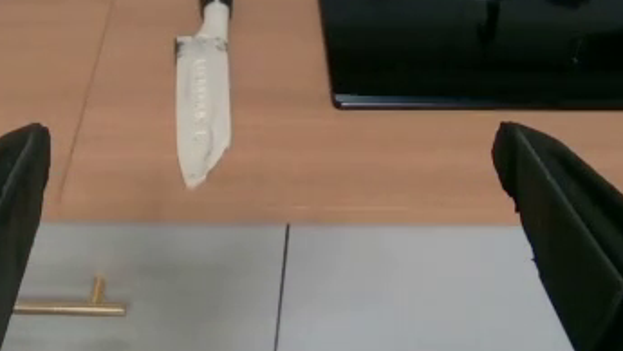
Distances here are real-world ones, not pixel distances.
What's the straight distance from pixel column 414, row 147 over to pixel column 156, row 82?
193 millimetres.
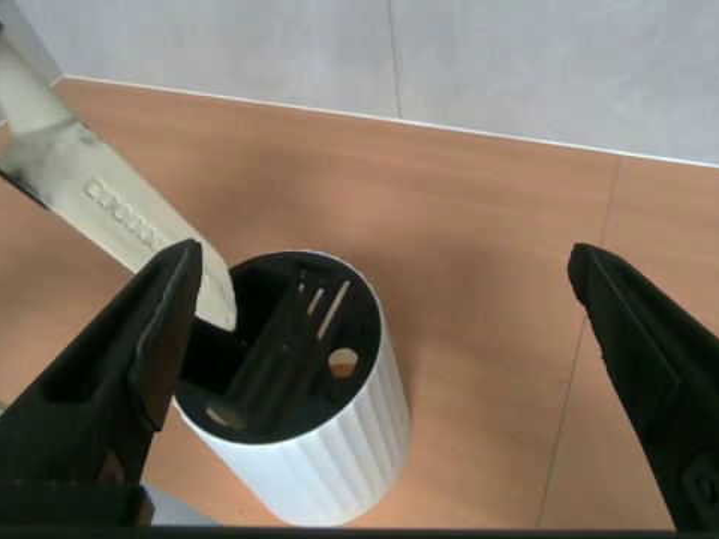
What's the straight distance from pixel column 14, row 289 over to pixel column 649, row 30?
836 millimetres.
